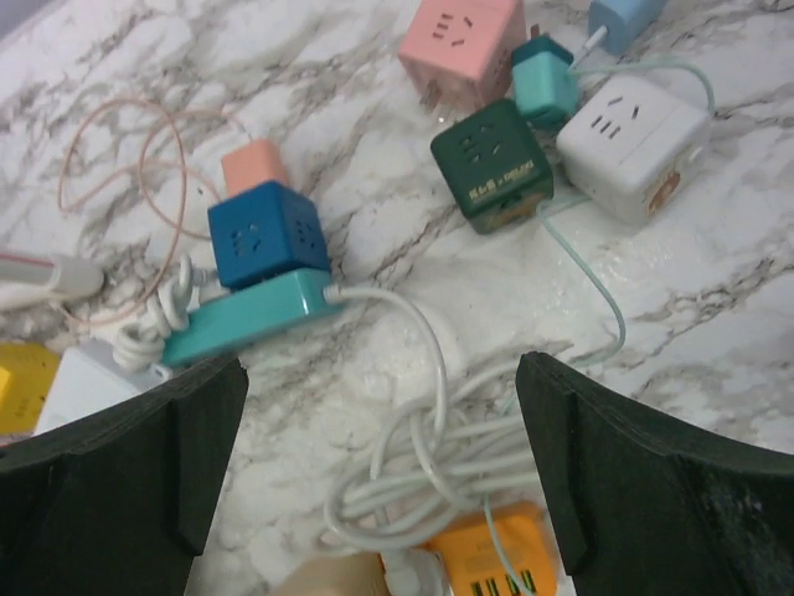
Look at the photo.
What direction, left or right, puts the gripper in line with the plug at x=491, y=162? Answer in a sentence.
From the hand's current position, the plug at x=491, y=162 is to the right.
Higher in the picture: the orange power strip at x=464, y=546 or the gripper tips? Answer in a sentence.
In the picture, the gripper tips appear higher than the orange power strip at x=464, y=546.
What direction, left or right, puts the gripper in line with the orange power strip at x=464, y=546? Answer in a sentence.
From the hand's current position, the orange power strip at x=464, y=546 is to the right.
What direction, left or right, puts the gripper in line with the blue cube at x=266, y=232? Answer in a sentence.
From the hand's current position, the blue cube at x=266, y=232 is to the left.
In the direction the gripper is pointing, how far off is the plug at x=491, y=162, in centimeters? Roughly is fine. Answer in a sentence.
Counting only the direction the gripper points, the plug at x=491, y=162 is ahead of the jaw tips by 16cm.
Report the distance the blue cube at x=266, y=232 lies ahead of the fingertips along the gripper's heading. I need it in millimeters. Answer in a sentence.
The forward offset of the blue cube at x=266, y=232 from the gripper's fingertips along the gripper's axis is 162mm.
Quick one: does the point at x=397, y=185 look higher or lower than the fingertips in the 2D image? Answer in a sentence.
In the 2D image, the point at x=397, y=185 appears higher than the fingertips.
